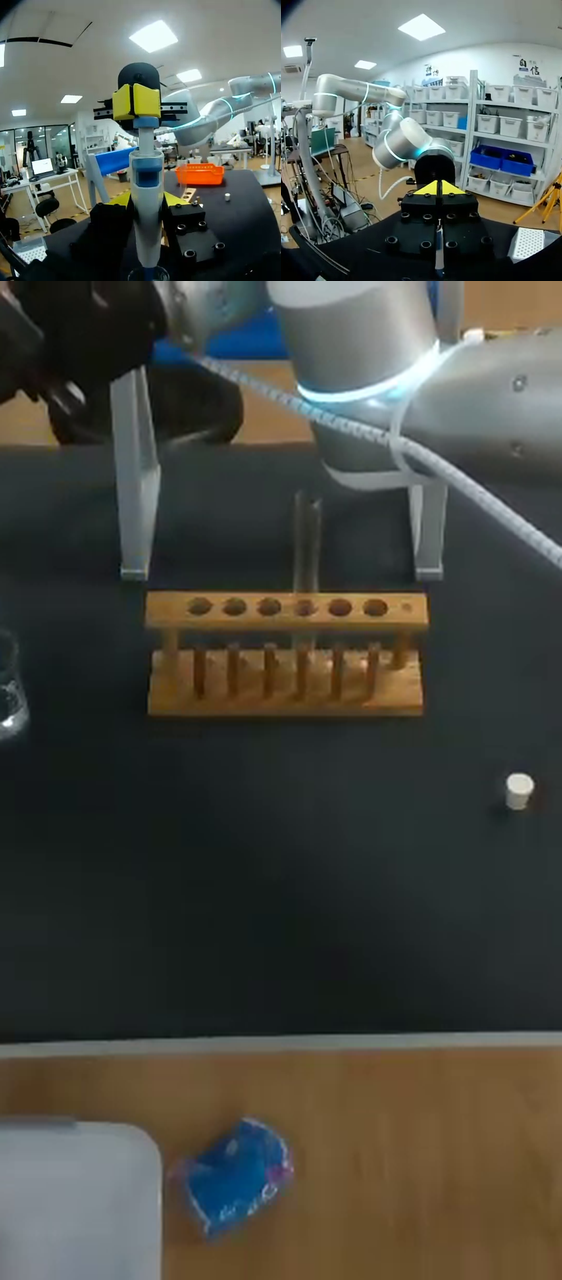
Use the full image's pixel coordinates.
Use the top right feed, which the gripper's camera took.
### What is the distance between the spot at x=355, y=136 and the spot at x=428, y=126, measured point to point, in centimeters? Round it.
The distance is about 453 centimeters.

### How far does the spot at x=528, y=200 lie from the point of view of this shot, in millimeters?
I'd say 1064 millimeters.

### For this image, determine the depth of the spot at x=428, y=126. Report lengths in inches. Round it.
Approximately 79 inches.

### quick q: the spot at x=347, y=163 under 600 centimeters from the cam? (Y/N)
Y

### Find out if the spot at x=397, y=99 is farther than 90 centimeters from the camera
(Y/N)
N

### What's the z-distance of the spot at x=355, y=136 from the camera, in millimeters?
I'd say 5182 millimeters.

